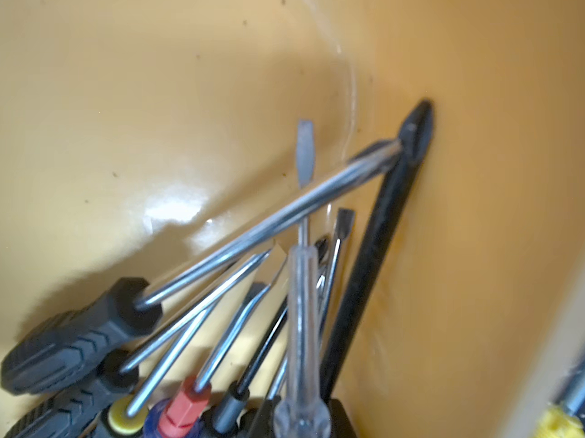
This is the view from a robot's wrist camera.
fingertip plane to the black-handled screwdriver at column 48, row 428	13 mm
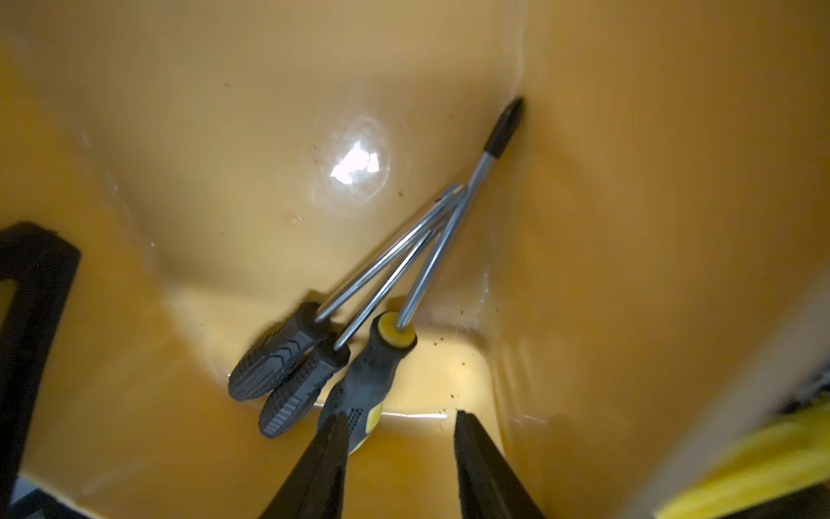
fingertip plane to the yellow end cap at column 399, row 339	29 mm
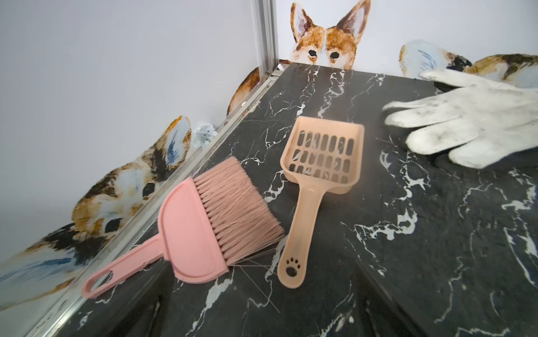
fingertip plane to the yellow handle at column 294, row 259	46 mm
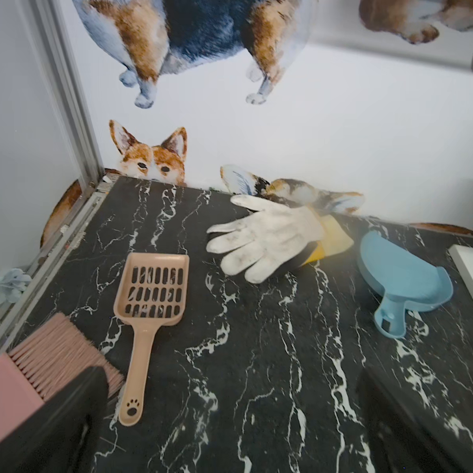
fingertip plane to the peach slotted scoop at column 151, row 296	223 mm
